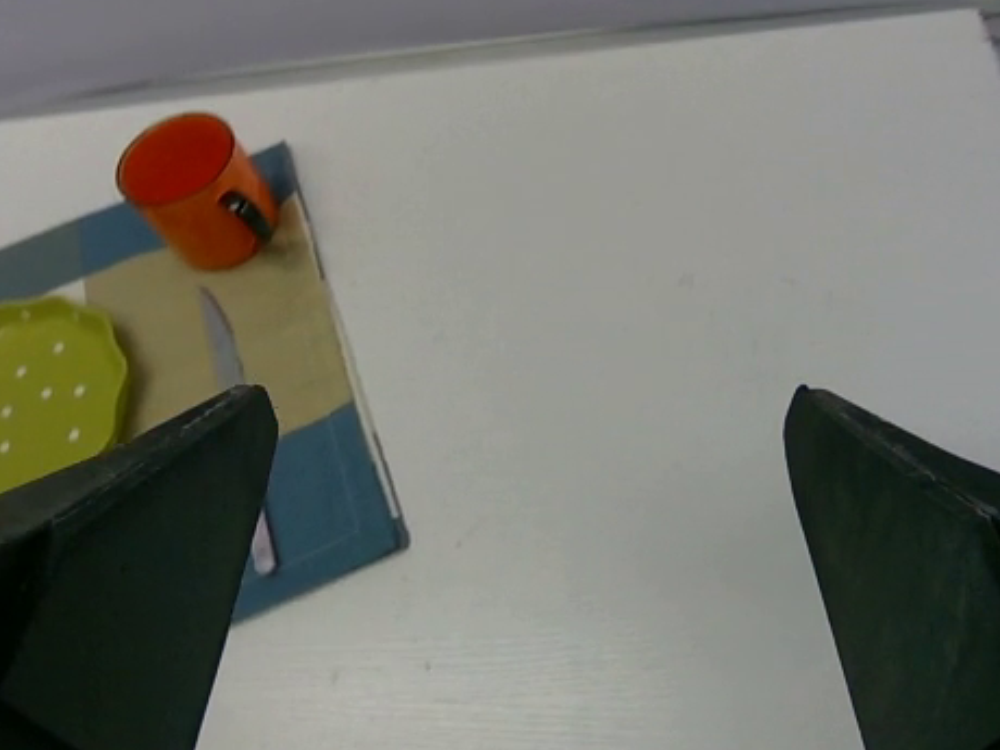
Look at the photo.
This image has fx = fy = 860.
<question>Which side of the image has the orange cup in it, right or left?
[A] right [B] left</question>
<answer>B</answer>
<question>From the camera's own point of view, is the orange cup toward its left or right?
[A] left [B] right</question>
<answer>A</answer>
